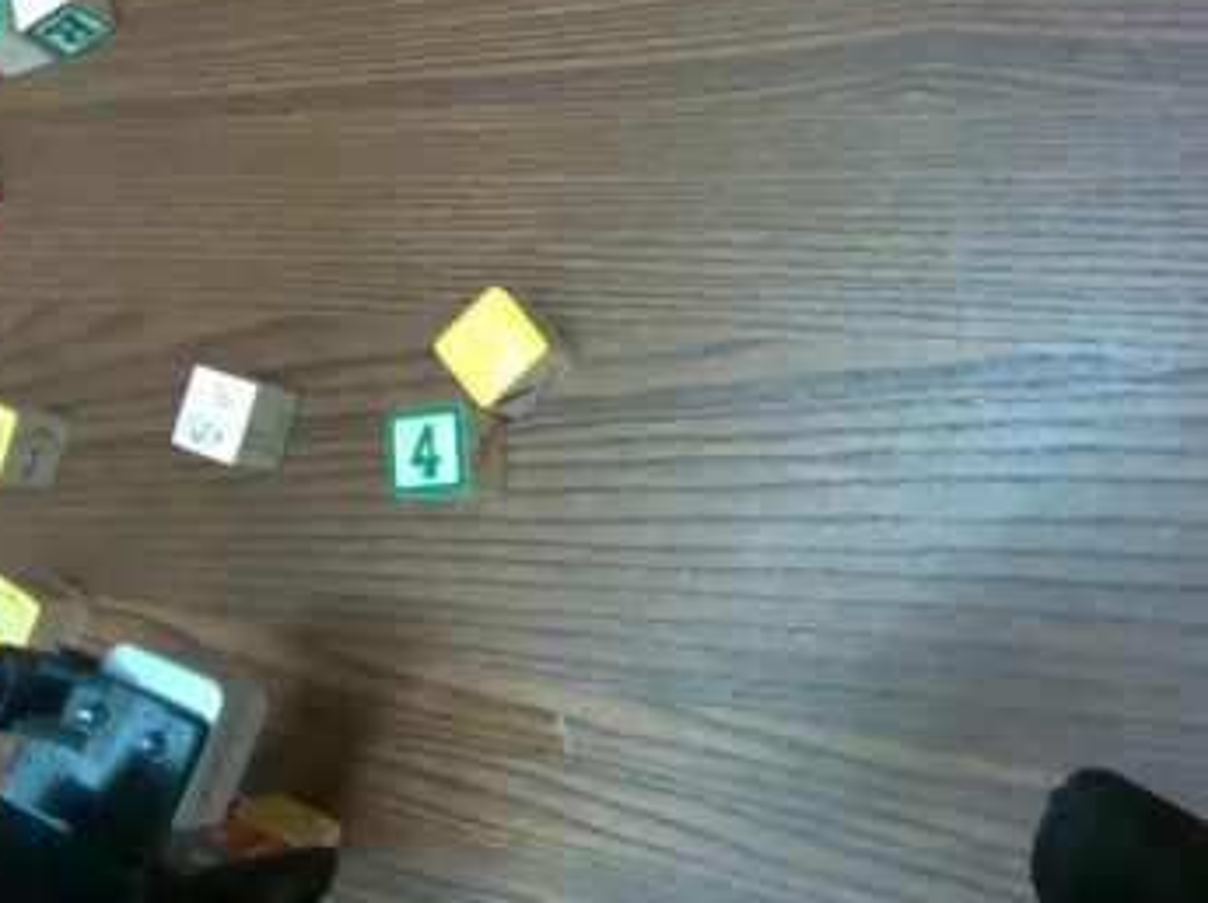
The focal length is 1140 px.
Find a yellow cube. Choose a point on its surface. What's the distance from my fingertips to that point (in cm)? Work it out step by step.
Where the fingertips would meet: at (495, 824), depth ≈ 9.5 cm
Yellow cube: at (502, 355), depth ≈ 36.9 cm
Ahead = object depth - fingertip depth = 36.9 - 9.5 = 27.4 cm
Right of the fingertips ≈ 0.2 cm
Down from the fingertips ≈ -5.2 cm
Straight-line distance = sqrt(ahead^2 + right^2 + down^2) = sqrt(27.4^2 + 0.2^2 + (-5.2)^2) = 27.9 cm
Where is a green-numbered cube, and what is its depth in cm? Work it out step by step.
Pixel: (442, 435)
Edges: (444, 404), (444, 498)
Apparent size = 498 - 404 = 94 px
Physical size ≈ 3.1 cm
Distance = focal length * physical size / apparent size = 1140 * 3.1 / 94 = 37.6 cm
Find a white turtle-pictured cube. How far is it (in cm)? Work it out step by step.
Pixel: (239, 411)
Edges: (182, 403), (285, 437)
Apparent size = sqrt((285 - 182)^2 + (437 - 403)^2) = 108 px
Physical size ≈ 3.9 cm
Distance = focal length * physical size / apparent size = 1140 * 3.9 / 108 = 41.2 cm
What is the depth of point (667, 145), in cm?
38.9
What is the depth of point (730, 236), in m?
0.376
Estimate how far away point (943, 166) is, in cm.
35.1
